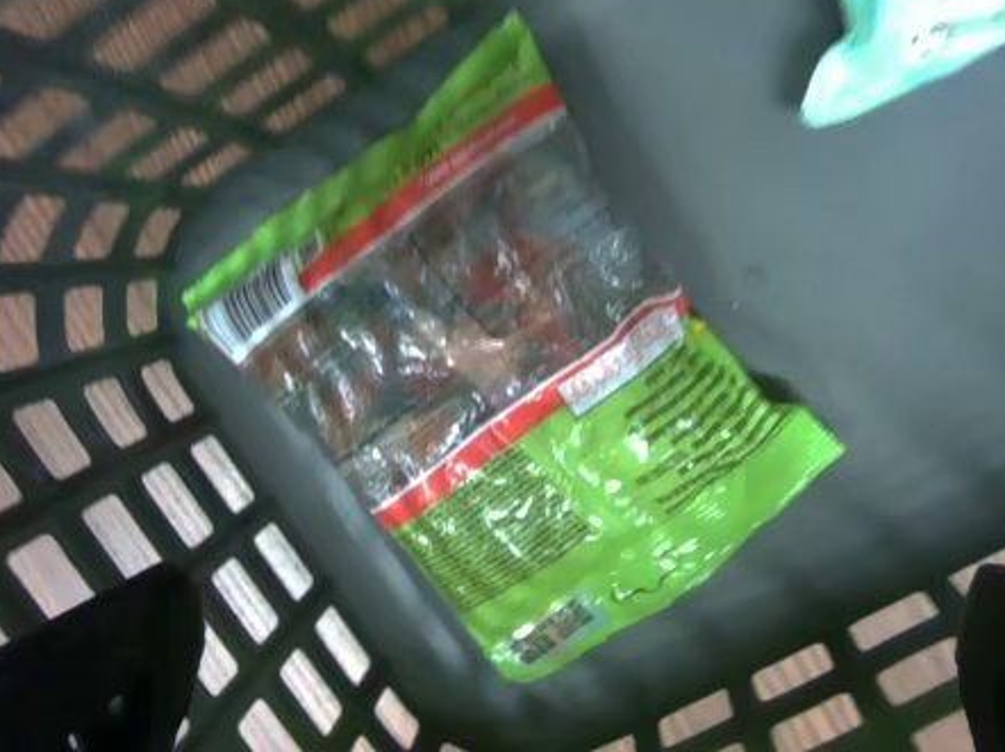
distance from camera to the green packet @ (453, 319) (centimetres)	22
the green packet @ (453, 319) long side (centimetres)	18
the green packet @ (453, 319) breadth (centimetres)	12
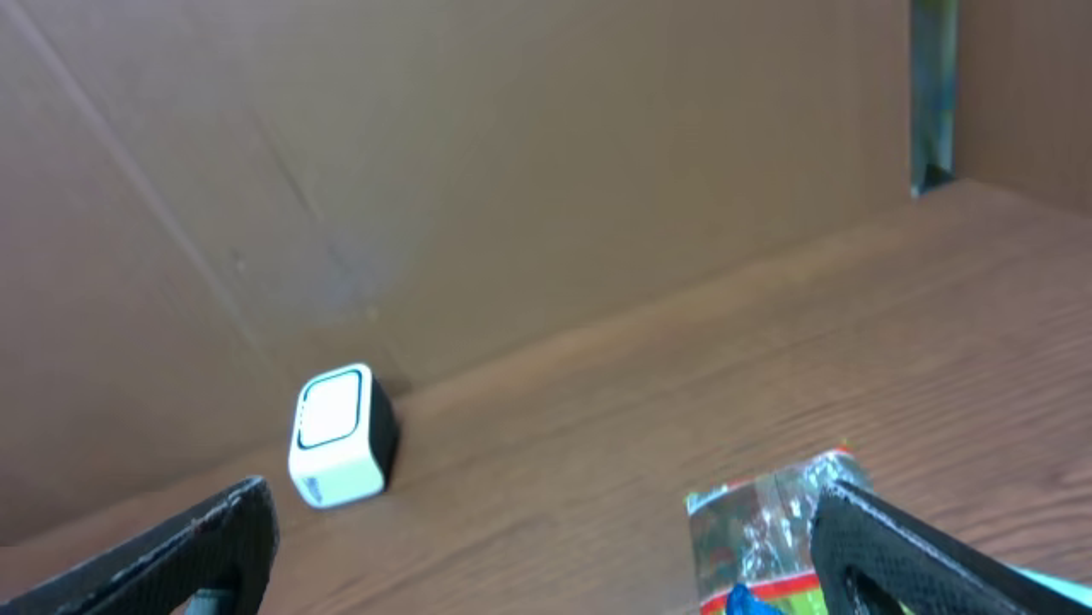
distance from camera to the white barcode scanner @ (343, 445) (centimetres)	54
the white barcode scanner @ (343, 445) breadth (centimetres)	11
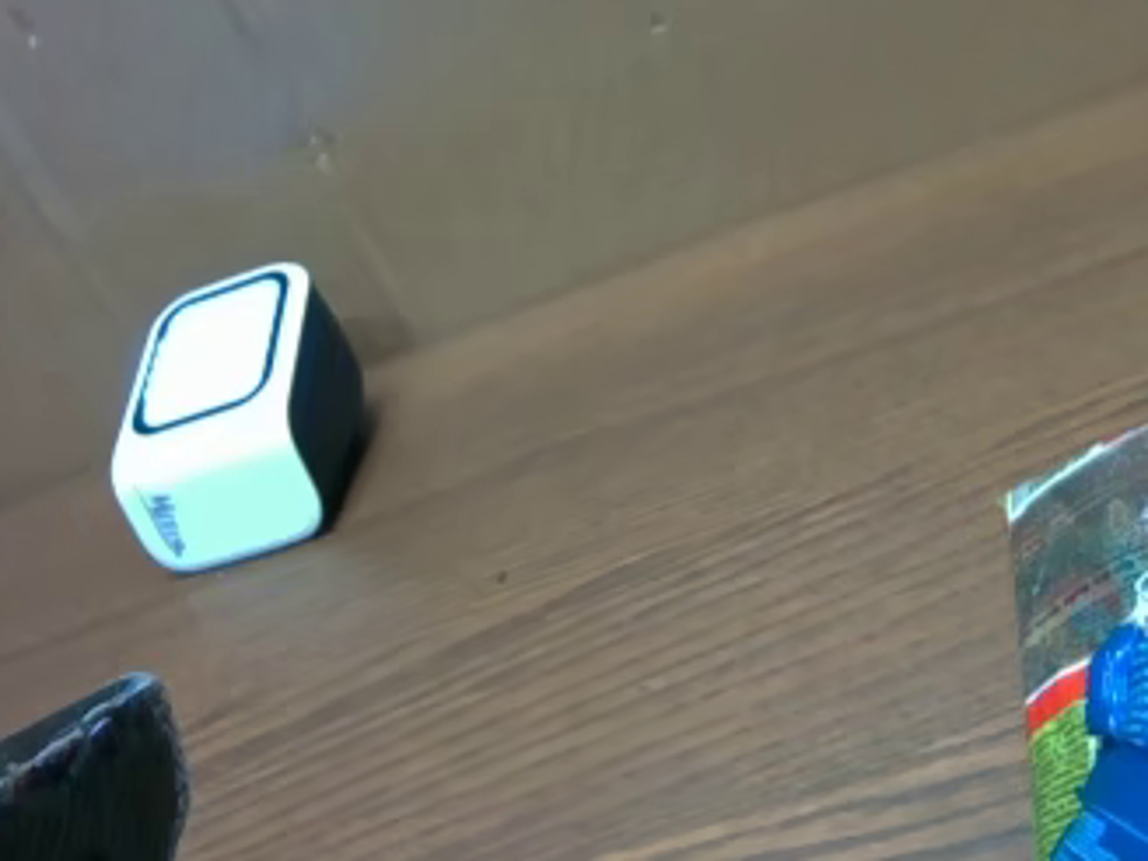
distance from camera to the white barcode scanner @ (250, 418) (centimetres)	49
